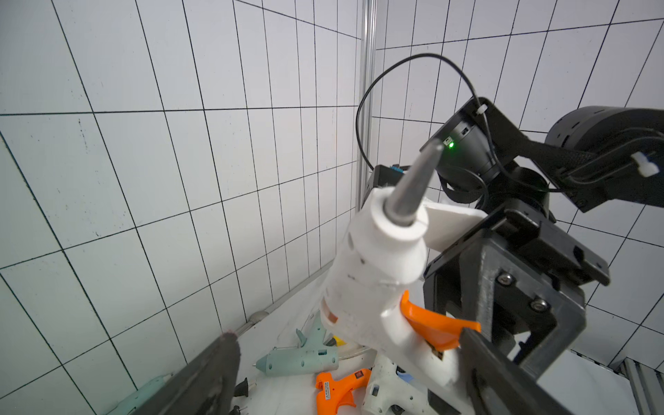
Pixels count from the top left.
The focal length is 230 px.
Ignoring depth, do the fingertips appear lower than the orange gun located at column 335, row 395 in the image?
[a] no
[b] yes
a
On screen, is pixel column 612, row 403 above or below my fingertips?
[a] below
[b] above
a
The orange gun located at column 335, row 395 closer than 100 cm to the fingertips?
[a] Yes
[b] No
a
